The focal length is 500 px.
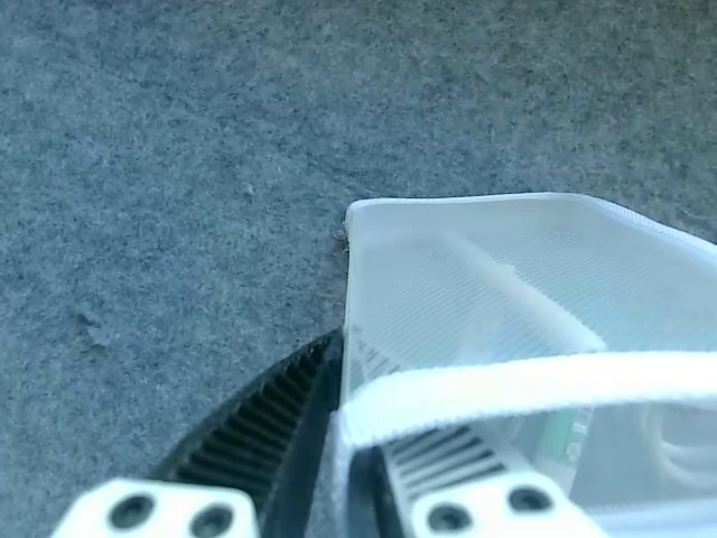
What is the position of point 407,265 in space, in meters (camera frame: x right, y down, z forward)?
(0.026, 0.000, 0.259)

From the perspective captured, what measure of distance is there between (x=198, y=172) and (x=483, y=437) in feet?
0.76

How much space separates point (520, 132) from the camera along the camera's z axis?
281 millimetres

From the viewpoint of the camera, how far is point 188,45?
0.949 feet

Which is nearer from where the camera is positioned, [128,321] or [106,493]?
[106,493]

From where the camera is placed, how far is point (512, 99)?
28.4 centimetres

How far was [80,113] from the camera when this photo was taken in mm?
282

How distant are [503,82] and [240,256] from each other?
176 mm

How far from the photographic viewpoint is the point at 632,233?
0.855 feet

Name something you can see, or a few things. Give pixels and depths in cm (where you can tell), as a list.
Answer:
- carpet (169, 168): 27.7 cm
- mesh pouch (504, 281)

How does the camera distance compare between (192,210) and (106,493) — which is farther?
(192,210)

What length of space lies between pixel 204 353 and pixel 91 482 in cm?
8.1

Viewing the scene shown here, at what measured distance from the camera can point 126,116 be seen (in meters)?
0.28

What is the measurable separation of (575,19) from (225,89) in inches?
8.06

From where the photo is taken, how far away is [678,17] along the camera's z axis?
0.29m

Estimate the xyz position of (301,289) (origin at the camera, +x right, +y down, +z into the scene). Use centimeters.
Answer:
(-2.9, 1.3, 26.5)

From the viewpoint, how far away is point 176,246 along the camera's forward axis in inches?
10.59
